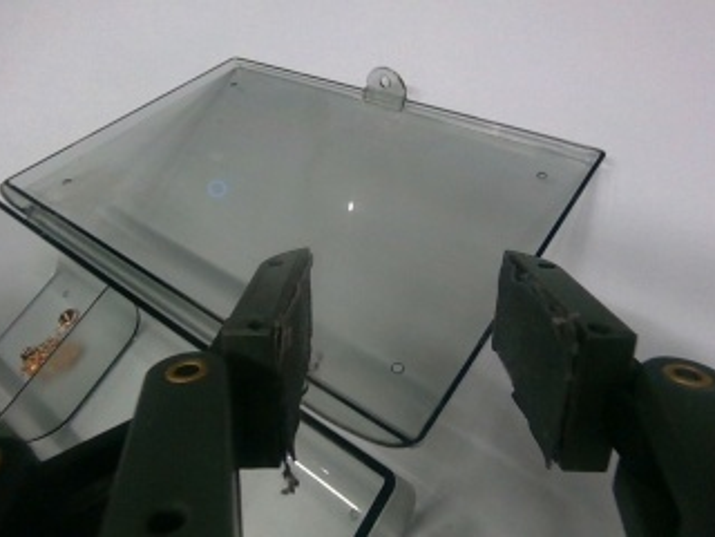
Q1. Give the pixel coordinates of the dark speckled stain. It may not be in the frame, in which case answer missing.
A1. missing

Q2. Give the pixel coordinates of the lid. It may not be in the frame, in which case answer missing.
A2. [331, 224]

